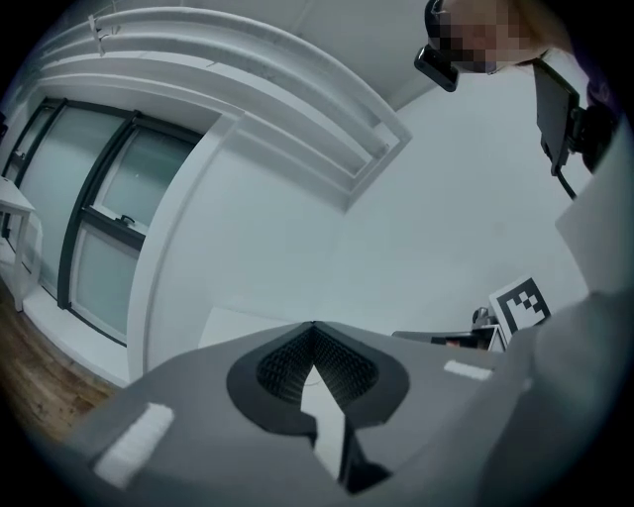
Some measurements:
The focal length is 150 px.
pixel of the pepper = No pepper visible.
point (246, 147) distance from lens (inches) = 29.4
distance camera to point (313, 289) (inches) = 36.9
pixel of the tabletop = (233, 322)
